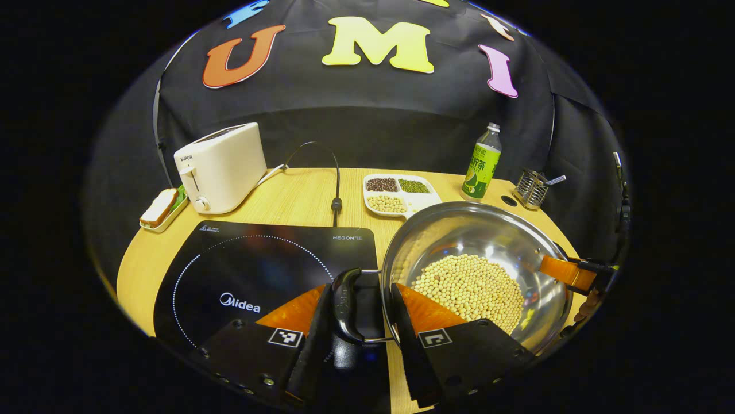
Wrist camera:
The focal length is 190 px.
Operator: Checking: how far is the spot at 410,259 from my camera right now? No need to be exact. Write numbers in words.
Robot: nineteen centimetres
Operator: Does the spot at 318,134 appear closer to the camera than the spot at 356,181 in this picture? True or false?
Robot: false
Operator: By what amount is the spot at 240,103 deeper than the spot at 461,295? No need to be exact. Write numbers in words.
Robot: twenty-one centimetres
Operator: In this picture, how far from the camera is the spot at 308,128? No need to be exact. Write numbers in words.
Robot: forty-seven centimetres
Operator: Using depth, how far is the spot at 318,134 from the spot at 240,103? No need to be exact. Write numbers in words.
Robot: thirty centimetres
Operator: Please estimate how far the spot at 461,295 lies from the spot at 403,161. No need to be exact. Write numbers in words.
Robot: forty-nine centimetres
